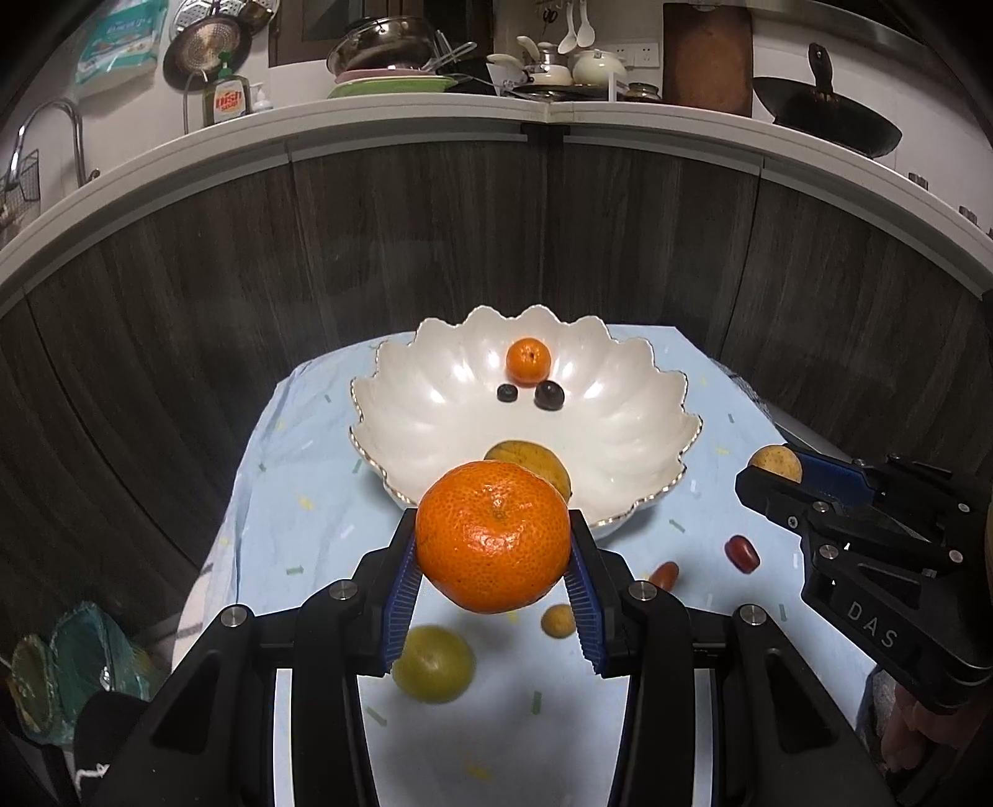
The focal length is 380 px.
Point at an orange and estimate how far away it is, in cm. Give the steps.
Position in the image: (491, 527)
Edge pixels: (415, 536), (570, 536)
Size in the image = 570 - 415 = 155 px
Physical size ≈ 4.1 cm
Depth = focal length × physical size / size in the image = 380 × 4.1 / 155 = 10.1 cm
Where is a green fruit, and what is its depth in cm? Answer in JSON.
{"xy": [435, 665], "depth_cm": 16.4}
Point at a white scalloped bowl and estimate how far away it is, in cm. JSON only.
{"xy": [429, 410], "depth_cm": 36.1}
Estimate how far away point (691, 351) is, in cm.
45.6
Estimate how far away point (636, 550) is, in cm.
25.8
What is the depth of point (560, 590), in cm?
23.8
